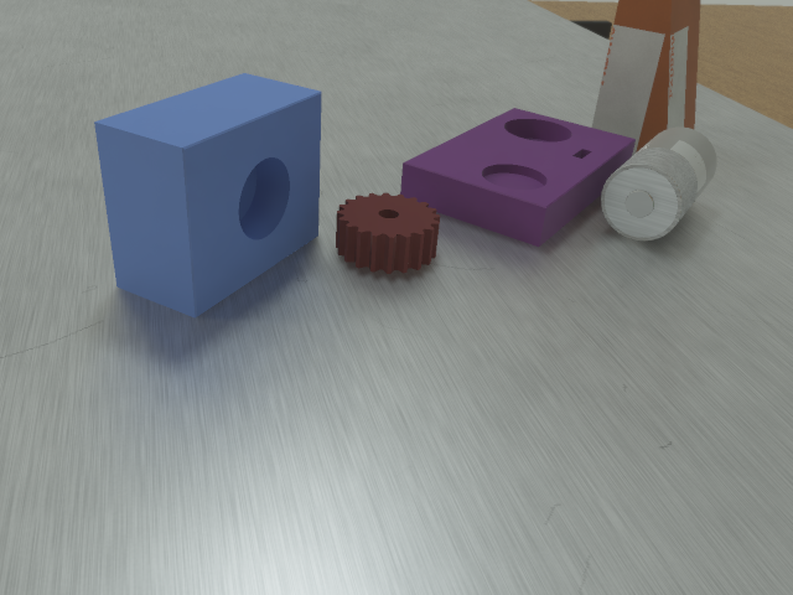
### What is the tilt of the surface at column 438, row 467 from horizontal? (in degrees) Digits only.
0

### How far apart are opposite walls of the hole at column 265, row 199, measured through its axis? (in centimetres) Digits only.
2.9

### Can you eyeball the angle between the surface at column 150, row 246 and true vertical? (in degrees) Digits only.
0

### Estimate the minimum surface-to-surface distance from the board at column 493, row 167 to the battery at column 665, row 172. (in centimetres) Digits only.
0.9

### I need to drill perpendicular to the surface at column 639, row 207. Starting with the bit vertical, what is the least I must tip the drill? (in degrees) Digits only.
90

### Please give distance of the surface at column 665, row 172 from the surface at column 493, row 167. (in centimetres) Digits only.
7.2

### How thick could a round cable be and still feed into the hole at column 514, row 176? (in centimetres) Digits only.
2.8

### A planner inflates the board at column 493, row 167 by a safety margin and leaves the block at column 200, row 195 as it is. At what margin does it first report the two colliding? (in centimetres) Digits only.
5.2

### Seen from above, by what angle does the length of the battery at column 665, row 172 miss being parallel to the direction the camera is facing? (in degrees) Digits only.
30

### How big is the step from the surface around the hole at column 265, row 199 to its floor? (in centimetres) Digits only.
1.4

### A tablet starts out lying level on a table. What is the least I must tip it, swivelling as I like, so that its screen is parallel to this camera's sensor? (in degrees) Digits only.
59

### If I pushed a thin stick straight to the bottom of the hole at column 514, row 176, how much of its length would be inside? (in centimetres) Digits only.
0.4

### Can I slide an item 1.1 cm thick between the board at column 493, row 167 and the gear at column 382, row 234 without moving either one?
Yes.

